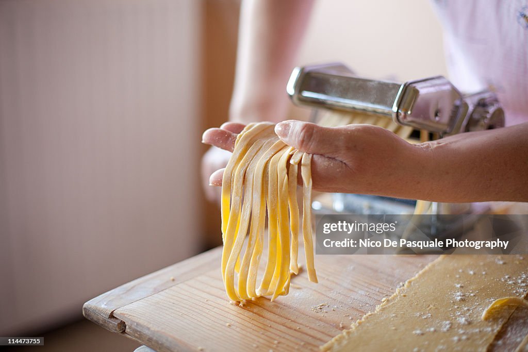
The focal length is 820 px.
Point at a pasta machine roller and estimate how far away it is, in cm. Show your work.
Location: (400, 109)
Edges: (294, 103), (503, 125)
Span in the image = √((503 - 294)² + (125 - 103)²) = 210 px
Real span ≈ 19.0 cm
Distance = focal length · real span / span in the image = 820 · 19.0 / 210 = 74.2 cm
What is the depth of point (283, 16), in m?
0.926
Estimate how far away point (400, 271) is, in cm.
72.8
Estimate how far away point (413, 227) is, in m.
0.778
